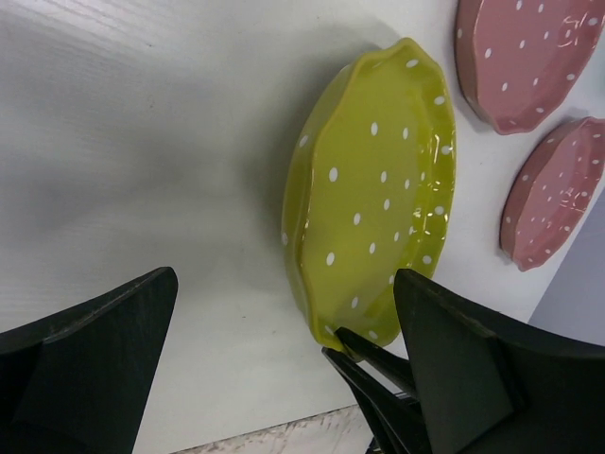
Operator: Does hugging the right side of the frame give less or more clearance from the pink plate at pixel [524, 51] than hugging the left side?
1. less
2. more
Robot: 1. less
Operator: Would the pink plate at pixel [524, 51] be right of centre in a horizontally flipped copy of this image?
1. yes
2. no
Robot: 2. no
